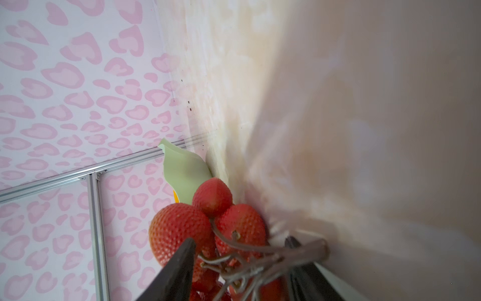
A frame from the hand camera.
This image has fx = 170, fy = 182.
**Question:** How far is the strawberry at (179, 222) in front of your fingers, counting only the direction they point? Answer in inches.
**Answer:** 0.5 inches

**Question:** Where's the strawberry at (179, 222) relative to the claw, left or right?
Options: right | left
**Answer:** left

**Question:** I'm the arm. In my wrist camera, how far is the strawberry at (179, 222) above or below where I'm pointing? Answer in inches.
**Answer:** Up by 0.2 inches

